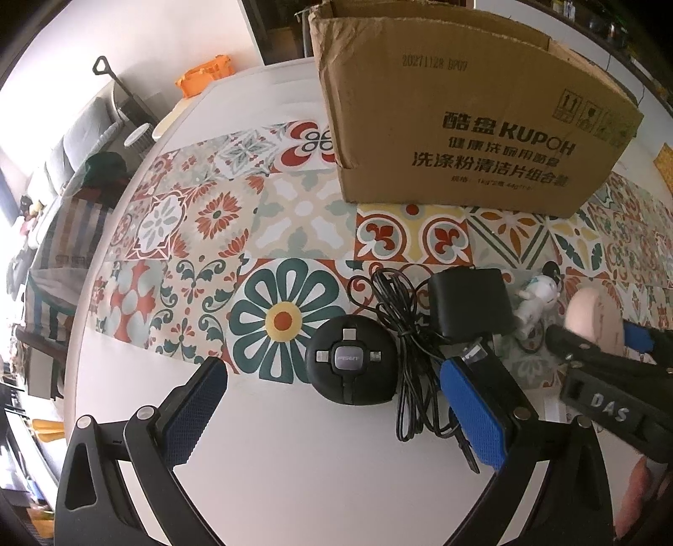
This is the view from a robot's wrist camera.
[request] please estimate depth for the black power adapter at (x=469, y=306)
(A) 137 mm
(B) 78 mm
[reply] A
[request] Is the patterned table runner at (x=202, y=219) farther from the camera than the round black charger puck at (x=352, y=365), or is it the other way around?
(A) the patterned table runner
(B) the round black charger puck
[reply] A
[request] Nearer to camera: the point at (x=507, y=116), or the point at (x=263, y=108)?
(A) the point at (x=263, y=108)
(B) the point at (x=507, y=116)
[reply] B
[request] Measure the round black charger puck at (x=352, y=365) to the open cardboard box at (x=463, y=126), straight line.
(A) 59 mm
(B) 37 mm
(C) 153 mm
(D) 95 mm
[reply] C
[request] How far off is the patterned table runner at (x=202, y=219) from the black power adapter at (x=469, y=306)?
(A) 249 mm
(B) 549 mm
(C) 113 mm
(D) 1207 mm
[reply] A
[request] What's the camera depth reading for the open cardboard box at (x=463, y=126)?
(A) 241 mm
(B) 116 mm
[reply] B
